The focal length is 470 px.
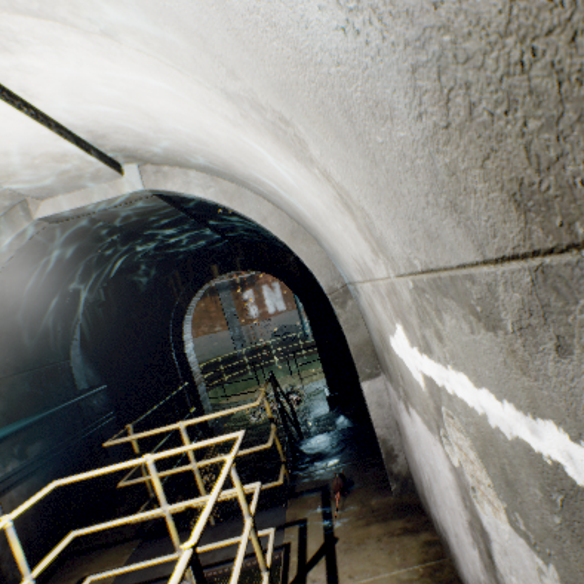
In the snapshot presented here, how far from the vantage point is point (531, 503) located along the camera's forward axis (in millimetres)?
1294

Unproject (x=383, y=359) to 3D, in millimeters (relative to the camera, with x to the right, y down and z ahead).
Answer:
(806, 608, 4067)

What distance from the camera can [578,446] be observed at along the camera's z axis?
90cm

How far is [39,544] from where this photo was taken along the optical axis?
571 centimetres

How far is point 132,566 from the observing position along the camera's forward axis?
4171mm

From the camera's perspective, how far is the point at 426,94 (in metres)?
0.84

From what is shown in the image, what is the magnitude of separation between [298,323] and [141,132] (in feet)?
76.4

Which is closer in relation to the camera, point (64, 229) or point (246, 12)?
point (246, 12)

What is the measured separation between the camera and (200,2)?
4.67 feet

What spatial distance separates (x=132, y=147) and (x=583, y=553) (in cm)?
413

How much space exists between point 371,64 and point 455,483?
2.18 meters

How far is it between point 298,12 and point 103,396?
31.0 feet

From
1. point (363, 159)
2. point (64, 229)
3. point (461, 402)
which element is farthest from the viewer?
point (64, 229)

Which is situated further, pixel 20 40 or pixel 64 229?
pixel 64 229

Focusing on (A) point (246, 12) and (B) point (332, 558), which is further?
(B) point (332, 558)

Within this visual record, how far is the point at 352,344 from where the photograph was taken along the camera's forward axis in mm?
4666

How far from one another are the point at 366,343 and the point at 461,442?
269 cm

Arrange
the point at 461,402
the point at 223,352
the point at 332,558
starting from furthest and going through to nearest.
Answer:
the point at 223,352
the point at 332,558
the point at 461,402

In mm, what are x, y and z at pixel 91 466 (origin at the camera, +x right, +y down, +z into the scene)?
(-3180, 2806, 7410)

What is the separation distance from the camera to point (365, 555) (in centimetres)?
375

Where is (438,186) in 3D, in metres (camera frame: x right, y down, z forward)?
(0.31, -0.21, 1.02)

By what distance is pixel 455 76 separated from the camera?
74 cm

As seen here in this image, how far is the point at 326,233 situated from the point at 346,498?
3059 mm
